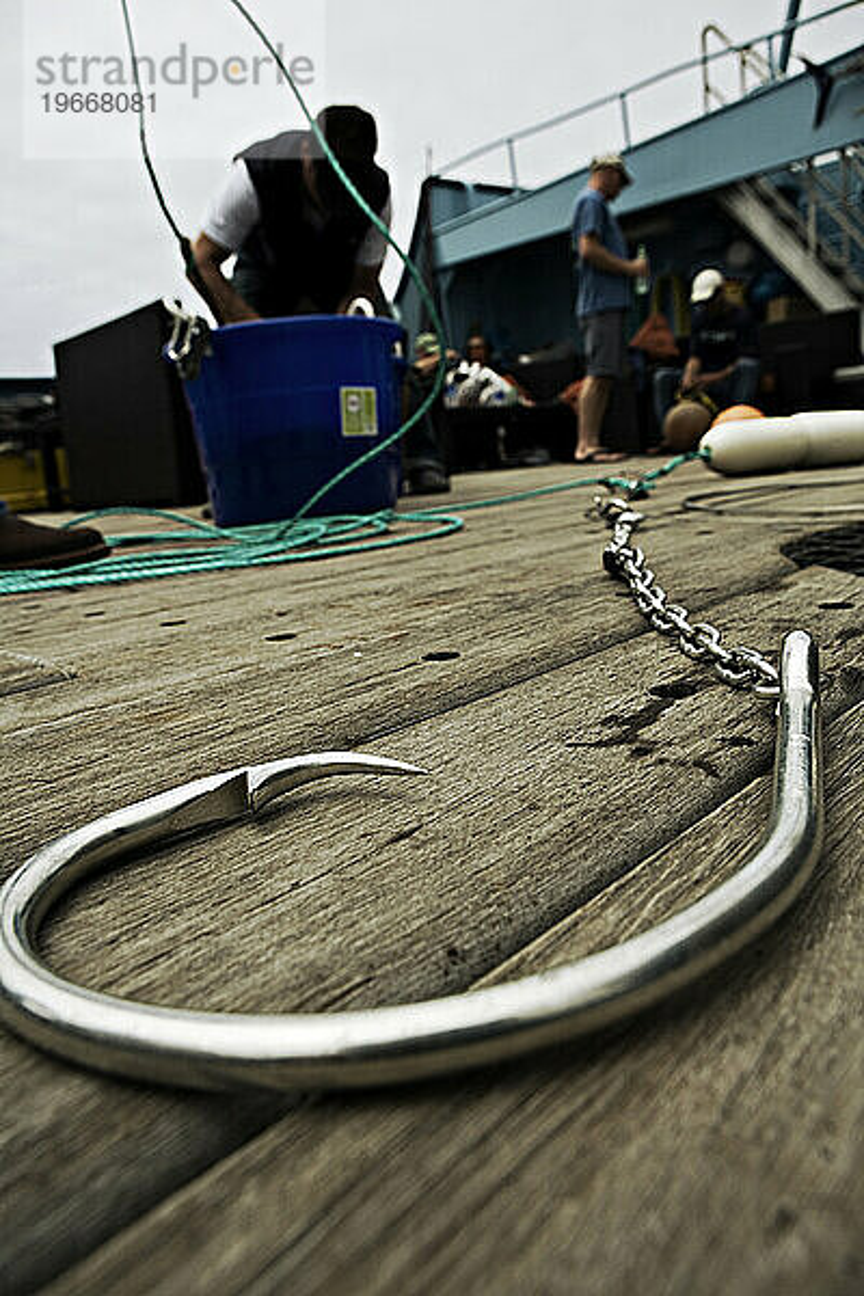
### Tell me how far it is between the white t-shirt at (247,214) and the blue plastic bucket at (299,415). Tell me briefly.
Close to 0.51 meters.

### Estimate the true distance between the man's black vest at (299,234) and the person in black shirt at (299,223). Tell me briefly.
Somewhere around 0.03 meters.

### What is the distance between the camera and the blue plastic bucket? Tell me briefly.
About 2.92 meters from the camera.

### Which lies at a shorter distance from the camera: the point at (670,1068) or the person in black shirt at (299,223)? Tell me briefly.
The closer one is the point at (670,1068).

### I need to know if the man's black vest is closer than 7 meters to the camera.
Yes

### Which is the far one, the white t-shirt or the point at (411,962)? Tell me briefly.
The white t-shirt is the farther one.

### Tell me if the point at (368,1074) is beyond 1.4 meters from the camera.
No

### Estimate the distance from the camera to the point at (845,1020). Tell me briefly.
Roughly 1.17 meters.

